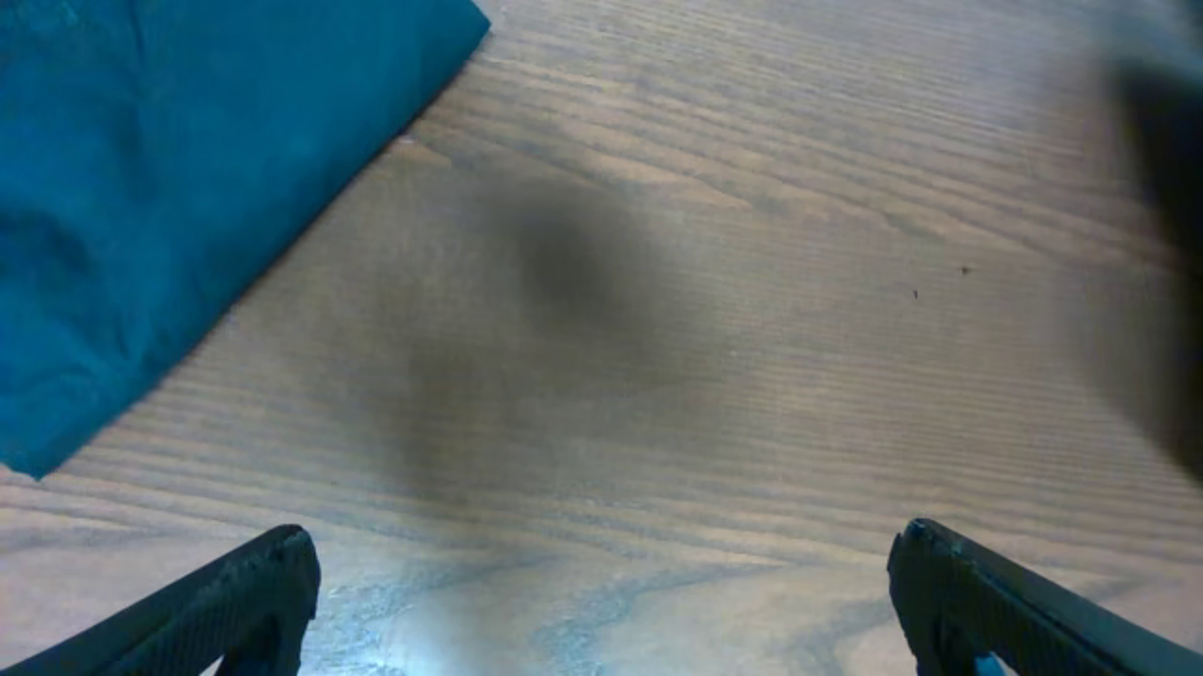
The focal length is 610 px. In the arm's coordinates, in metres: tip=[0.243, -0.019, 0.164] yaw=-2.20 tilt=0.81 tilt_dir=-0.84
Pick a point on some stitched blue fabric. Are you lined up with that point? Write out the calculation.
Stitched blue fabric: pixel (198, 111)
Where the gripper would land if lowered straight down: (517, 548)
Gap right in the picture ≈ -0.142 m
Gap up in the picture ≈ 0.168 m
Picture right, in the arm's axes = (cos(yaw), sin(yaw)) = (cos(-2.20), sin(-2.20)) = (-0.589, -0.808)
Picture up, in the arm's axes = (-sin(yaw), cos(yaw)) = (0.808, -0.589)
Move = gap right · picture right + gap up · picture up = -0.142 · (-0.589, -0.808) + 0.168 · (0.808, -0.589) = (0.219, 0.016) m
Target = tip + move = (0.243, -0.019) + (0.219, 0.016) = (0.462, -0.003) m
Distance to move = √(0.219² + 0.016²) = 0.220 m
Lined up (within 0.02 m)? 0.220 ≥ 0.02, so no
